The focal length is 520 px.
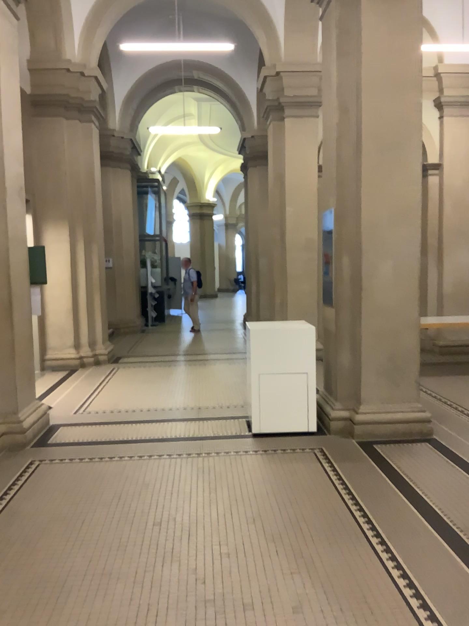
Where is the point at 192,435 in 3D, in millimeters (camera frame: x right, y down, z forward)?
(-369, 1176, 4777)

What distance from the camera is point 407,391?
4758 millimetres

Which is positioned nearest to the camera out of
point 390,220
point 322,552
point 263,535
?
point 322,552

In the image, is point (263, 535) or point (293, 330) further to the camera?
point (293, 330)

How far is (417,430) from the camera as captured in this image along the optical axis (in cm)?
467

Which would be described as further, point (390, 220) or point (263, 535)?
point (390, 220)

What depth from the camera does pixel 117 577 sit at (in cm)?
264

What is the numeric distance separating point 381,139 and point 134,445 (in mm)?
3417

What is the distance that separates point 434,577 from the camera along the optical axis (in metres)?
2.59

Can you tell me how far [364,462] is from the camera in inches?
162

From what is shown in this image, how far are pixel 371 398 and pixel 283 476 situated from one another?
136 centimetres

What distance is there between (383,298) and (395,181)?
1.03 m

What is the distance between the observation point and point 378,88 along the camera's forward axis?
15.0 feet

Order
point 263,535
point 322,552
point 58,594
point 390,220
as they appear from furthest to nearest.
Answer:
point 390,220, point 263,535, point 322,552, point 58,594

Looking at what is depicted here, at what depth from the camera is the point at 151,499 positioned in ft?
11.5

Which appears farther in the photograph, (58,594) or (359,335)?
(359,335)

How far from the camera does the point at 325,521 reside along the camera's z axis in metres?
3.18

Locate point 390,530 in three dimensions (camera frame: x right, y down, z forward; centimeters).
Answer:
(91, 130, 304)

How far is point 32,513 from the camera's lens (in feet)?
10.9

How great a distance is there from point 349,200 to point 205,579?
133 inches

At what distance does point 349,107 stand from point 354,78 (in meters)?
0.24

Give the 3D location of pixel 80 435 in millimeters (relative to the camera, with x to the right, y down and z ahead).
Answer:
(-1392, 1175, 4773)

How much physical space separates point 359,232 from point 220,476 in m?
2.41
